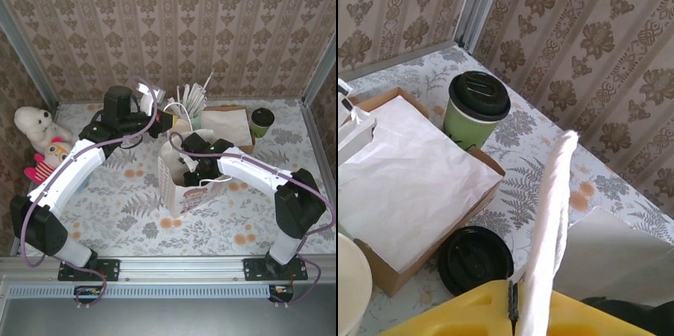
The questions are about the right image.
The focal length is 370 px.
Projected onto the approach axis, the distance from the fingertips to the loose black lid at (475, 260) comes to 28.3 cm.
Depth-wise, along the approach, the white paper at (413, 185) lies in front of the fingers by 32.9 cm.
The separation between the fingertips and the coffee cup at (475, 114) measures 40.5 cm.
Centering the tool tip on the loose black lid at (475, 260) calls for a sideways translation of 4.1 cm left.
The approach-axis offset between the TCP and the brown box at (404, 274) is 21.9 cm.
